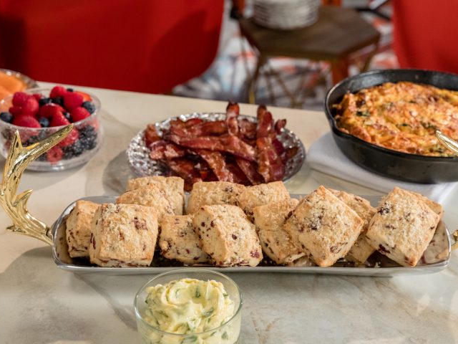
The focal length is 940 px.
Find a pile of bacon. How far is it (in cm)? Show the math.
Pixel: (220, 148)
Opposite edges: (146, 145), (295, 153)
Apparent size = √((295 − 146)² + (153 − 145)²) = 149 px
Physical size ≈ 18.3 cm
Distance from the camera = focal length × physical size ÷ apparent size = 940 × 18.3 ÷ 149 = 115.4 cm
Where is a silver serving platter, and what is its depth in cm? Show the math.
Pixel: (340, 269)
Opposite edges: (54, 251), (446, 263)
Apparent size = √((446 − 54)² + (263 − 251)²) = 392 px
Physical size ≈ 39.9 cm
Distance from the camera = focal length × physical size ÷ apparent size = 940 × 39.9 ÷ 392 = 95.7 cm
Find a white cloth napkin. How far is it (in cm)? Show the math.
Pixel: (361, 176)
Opposite edges: (307, 153), (444, 198)
Apparent size = √((444 − 307)² + (198 − 153)²) = 144 px
Physical size ≈ 17.7 cm
Distance from the camera = focal length × physical size ÷ apparent size = 940 × 17.7 ÷ 144 = 115.5 cm
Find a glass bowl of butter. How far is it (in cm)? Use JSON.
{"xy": [188, 322], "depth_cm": 85.4}
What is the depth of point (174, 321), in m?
0.85
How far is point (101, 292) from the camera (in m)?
0.97
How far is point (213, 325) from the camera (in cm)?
85.8
